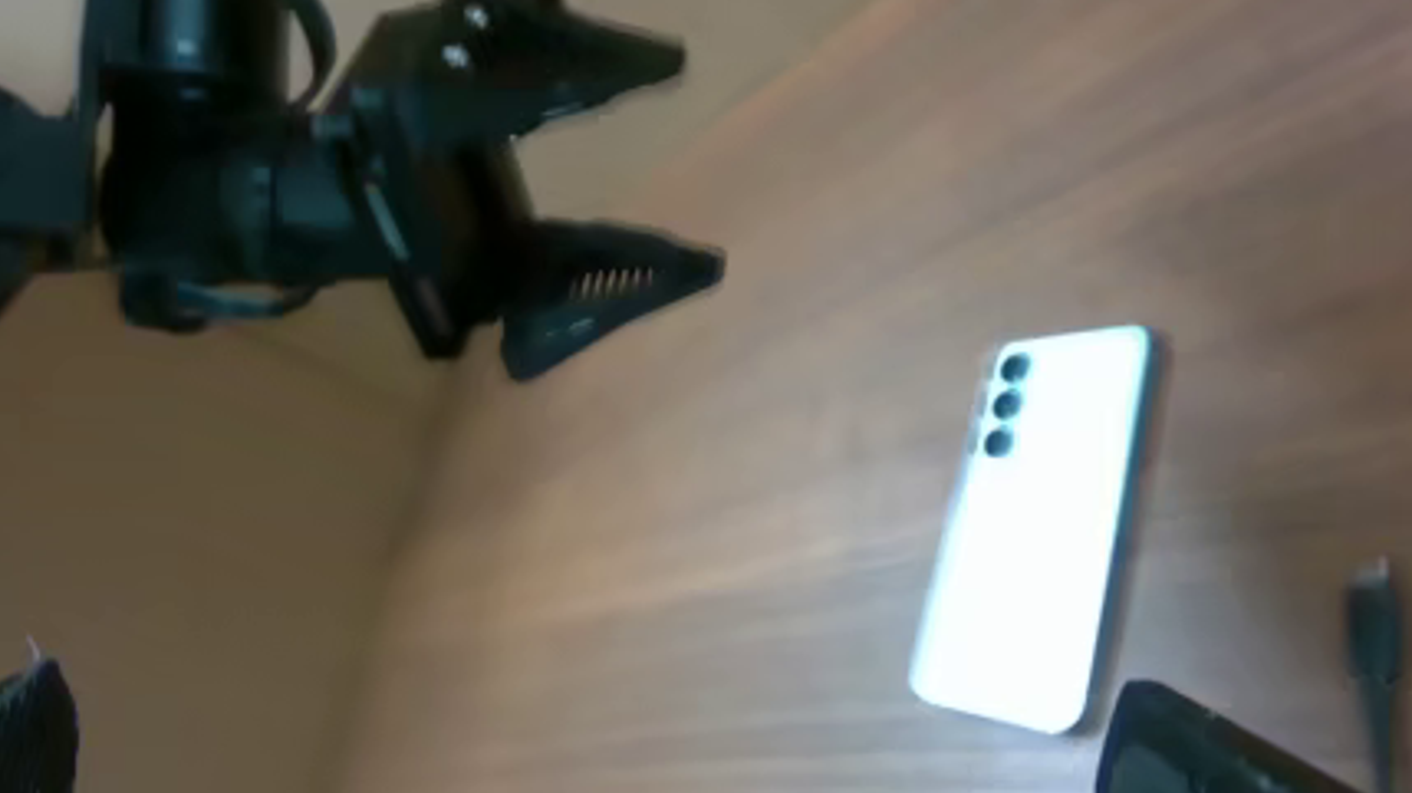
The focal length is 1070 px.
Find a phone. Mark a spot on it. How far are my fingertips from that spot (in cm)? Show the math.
Where the fingertips would meet: pixel (585, 728), depth ≈ 9.5 cm
Phone: pixel (1012, 623), depth ≈ 38.5 cm
Ahead = object depth - fingertip depth = 38.5 - 9.5 = 29.0 cm
Right of the fingertips ≈ 15.4 cm
Down from the fingertips ≈ 6.9 cm
Distance = √(ahead² + right² + down²) = √(29.0² + 15.4² + 6.9²) = 33.6 cm
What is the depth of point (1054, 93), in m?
0.49
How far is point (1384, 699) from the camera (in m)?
0.27
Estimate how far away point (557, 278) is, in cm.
37.0
